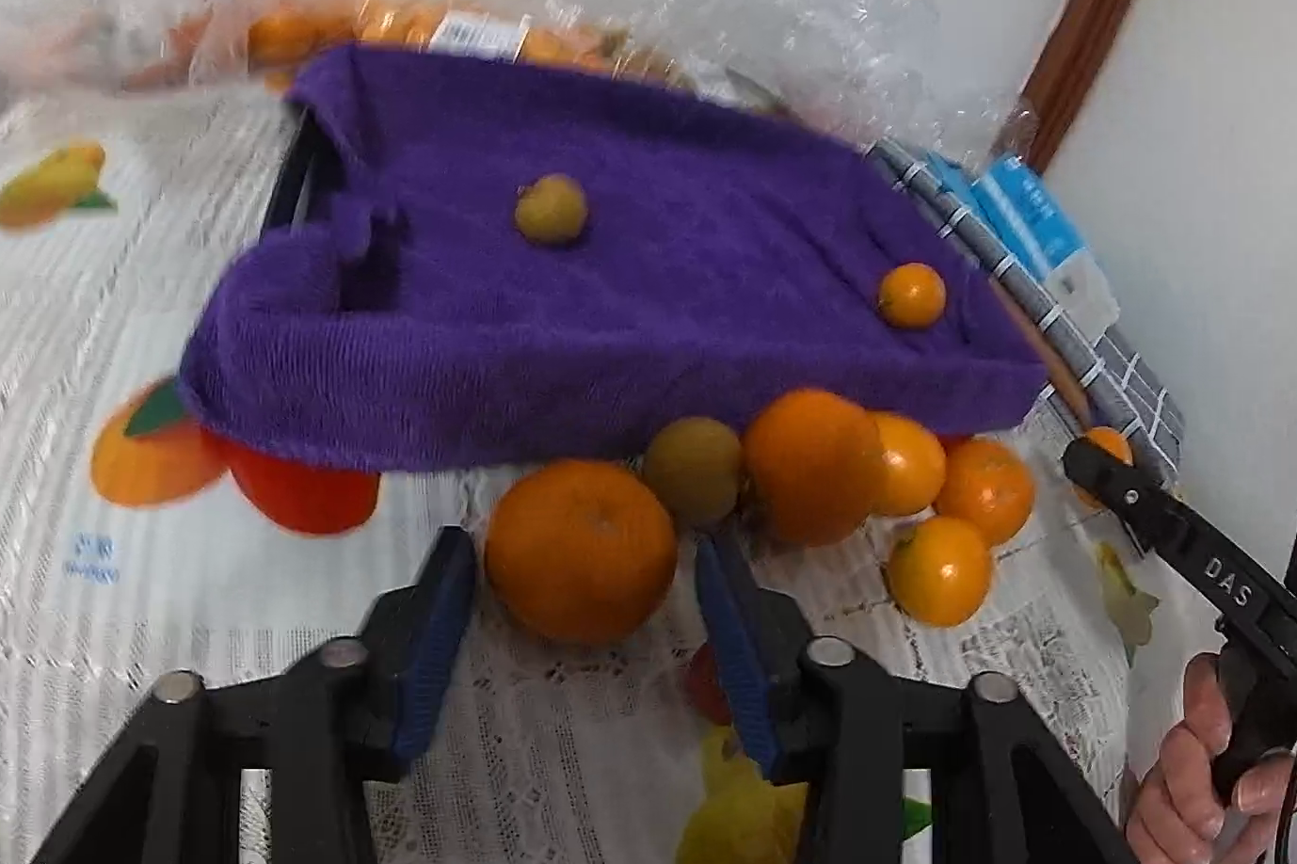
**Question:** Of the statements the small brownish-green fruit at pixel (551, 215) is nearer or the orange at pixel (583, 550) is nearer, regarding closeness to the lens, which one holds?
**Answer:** the orange is nearer

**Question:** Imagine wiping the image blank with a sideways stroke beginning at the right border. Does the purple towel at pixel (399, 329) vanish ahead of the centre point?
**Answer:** no

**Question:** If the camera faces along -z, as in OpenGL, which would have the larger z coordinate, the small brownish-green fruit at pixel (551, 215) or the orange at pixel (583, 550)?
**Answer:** the orange

